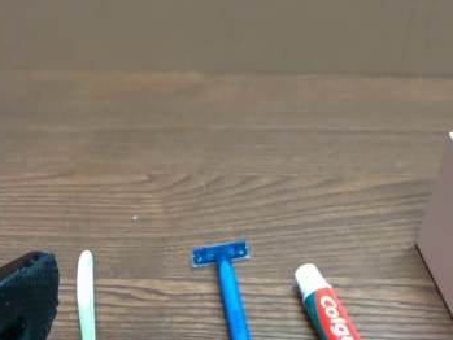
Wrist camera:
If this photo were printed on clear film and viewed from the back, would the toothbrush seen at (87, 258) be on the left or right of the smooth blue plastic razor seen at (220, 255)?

right

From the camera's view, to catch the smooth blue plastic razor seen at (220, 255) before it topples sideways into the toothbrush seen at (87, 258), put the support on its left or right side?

left

